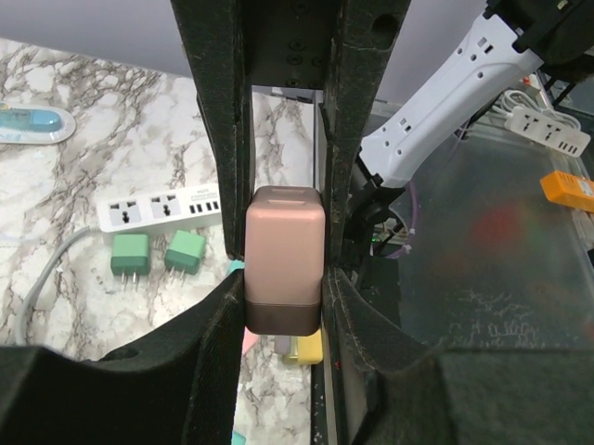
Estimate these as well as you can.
Relative to the camera, the yellow cube at column 308, row 349 sits at a depth of 18.5 inches.
The range from the camera to the rose-pink square charger plug at column 283, row 251 is 5.1 inches.
In this image, the depth of the surface at column 347, row 332 is roughly 3.4 inches.
